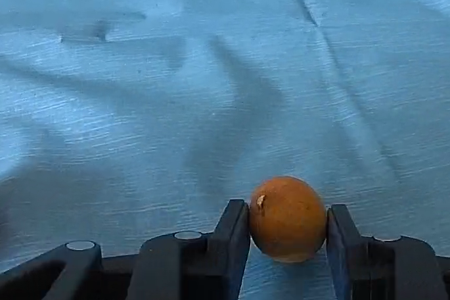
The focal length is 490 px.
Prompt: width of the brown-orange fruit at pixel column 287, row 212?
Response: 2.1 centimeters.

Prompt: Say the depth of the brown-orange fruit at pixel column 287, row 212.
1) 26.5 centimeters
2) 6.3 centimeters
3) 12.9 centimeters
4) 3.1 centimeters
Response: 3)

